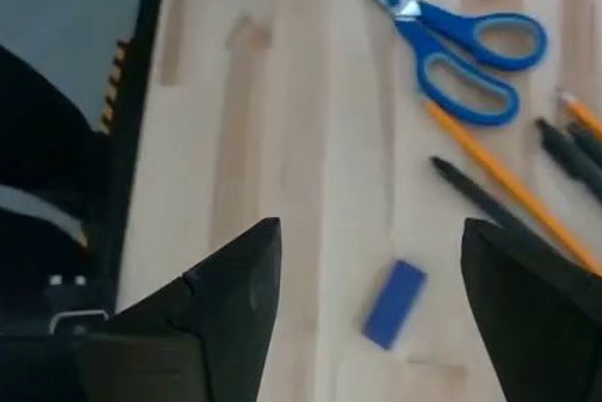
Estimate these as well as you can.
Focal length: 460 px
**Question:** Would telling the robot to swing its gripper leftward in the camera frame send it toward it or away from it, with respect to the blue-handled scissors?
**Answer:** Away from it

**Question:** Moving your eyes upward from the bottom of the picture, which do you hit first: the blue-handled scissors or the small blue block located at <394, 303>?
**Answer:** The small blue block

